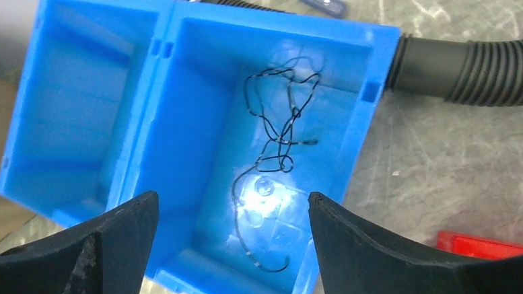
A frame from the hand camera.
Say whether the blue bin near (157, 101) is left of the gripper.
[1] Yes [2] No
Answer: 1
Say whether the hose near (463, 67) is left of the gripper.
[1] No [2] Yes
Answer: 1
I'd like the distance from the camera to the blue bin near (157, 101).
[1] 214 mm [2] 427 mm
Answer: 1
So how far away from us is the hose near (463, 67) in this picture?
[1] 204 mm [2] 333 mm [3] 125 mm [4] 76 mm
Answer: 1
